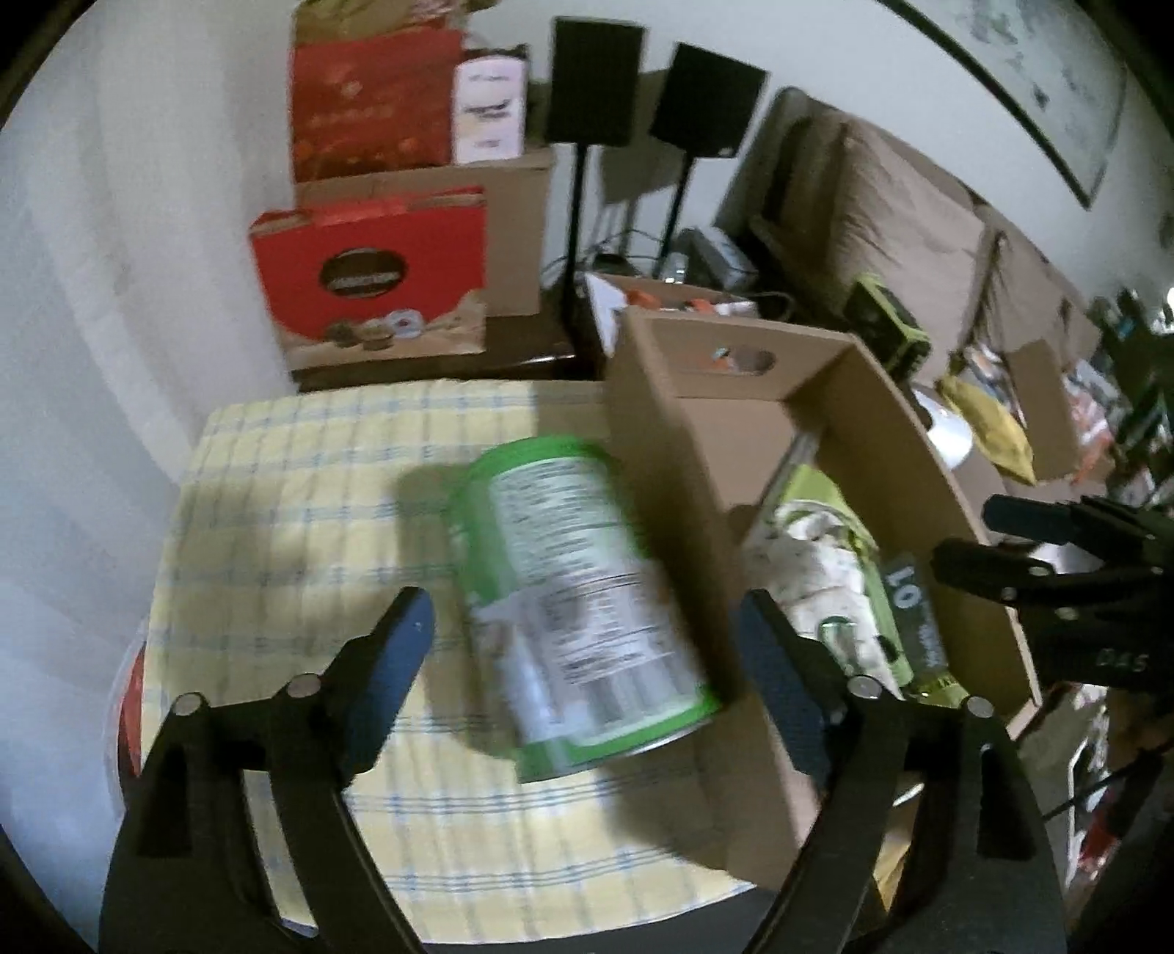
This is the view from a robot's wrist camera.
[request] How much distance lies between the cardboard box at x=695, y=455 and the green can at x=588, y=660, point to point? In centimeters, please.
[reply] 12 cm.
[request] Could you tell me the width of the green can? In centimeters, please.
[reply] 9 cm.
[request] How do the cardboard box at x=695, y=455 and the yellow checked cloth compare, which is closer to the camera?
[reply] The cardboard box.
